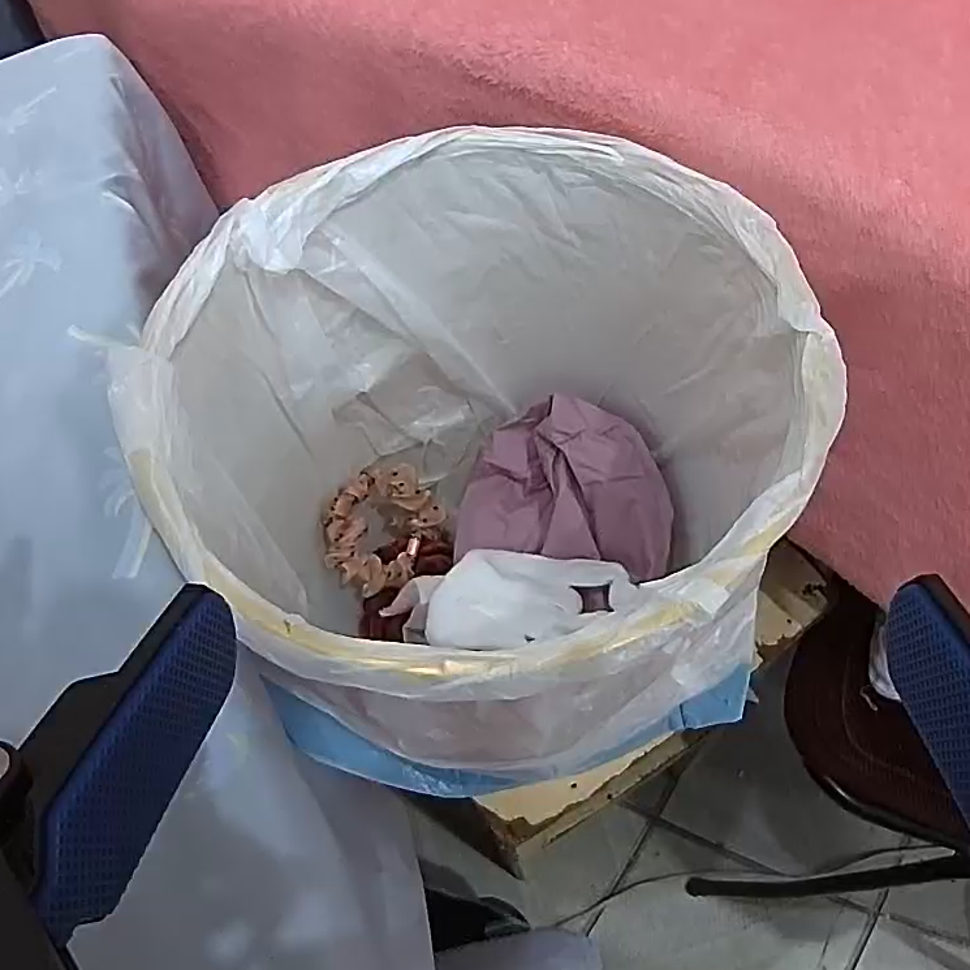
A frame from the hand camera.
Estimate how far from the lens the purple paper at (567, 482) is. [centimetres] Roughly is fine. roughly 41 cm
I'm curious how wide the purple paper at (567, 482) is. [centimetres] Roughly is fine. roughly 8 cm
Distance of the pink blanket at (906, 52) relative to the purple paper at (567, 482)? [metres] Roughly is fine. roughly 0.29 m
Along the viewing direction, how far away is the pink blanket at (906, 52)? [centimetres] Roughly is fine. roughly 38 cm
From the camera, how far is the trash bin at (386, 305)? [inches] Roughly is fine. roughly 15 in
